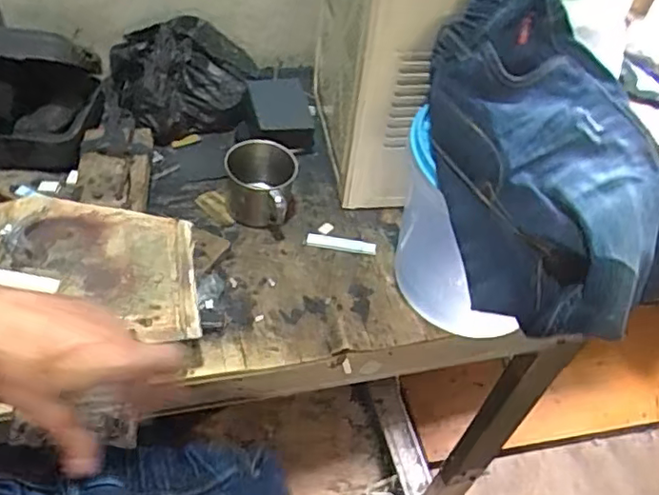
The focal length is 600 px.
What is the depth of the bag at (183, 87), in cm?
82.6
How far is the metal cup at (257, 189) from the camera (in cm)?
71.8
